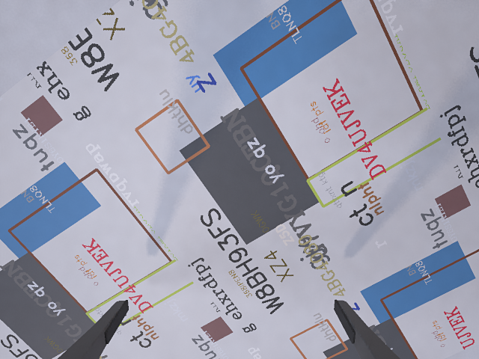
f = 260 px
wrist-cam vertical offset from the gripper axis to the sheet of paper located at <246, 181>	0.048 m up.
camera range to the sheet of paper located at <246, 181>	0.107 m.
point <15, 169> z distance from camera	0.106 m.
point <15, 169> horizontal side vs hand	Left.
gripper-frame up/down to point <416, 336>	0.030 m down.
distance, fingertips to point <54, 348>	0.097 m.
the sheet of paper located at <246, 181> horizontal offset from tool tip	0.006 m right.
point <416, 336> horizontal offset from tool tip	0.089 m right.
